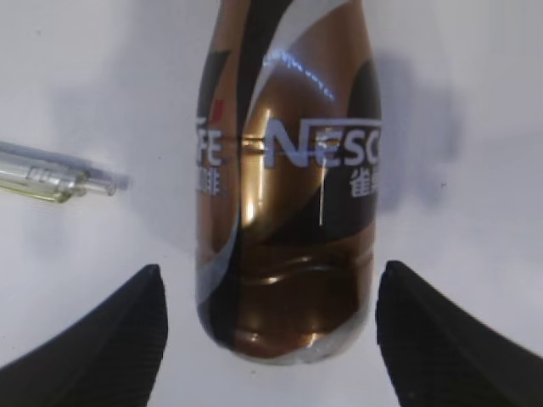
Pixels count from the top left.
Operator: closest to cam between the spot at pixel 82,87 and the spot at pixel 223,234? Reply in plain English.
Robot: Going with the spot at pixel 223,234.
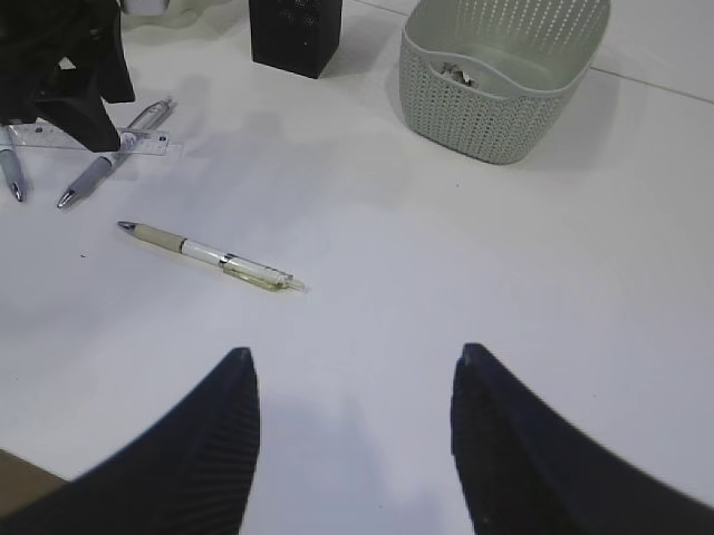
Operator: closest to cam between the spot at pixel 633,180 and the spot at pixel 202,372? Reply in plain English.
Robot: Going with the spot at pixel 202,372.
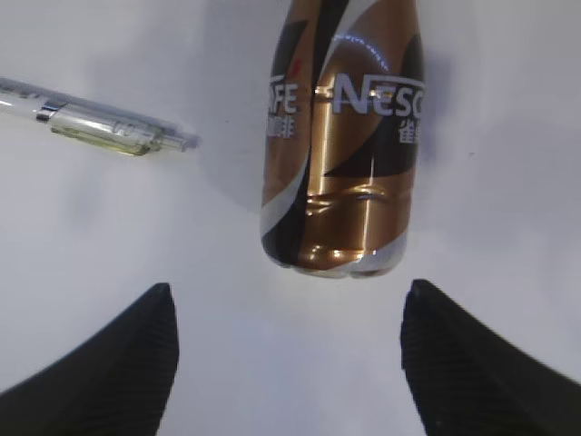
Operator: closest to cam between the spot at pixel 359,253 and the spot at pixel 349,376? Reply in plain English.
Robot: Going with the spot at pixel 359,253.
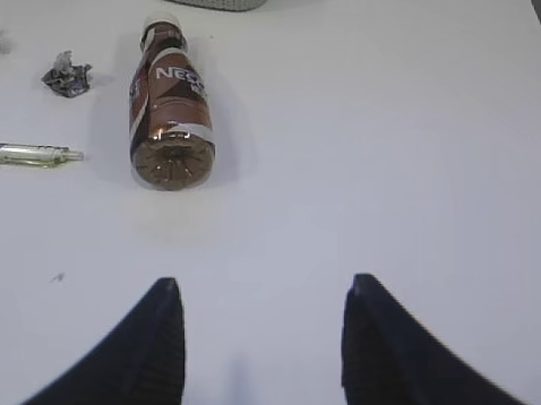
Operator: closest to cam between the spot at pixel 120,233 and the spot at pixel 155,402? Reply in plain English.
Robot: Going with the spot at pixel 155,402.
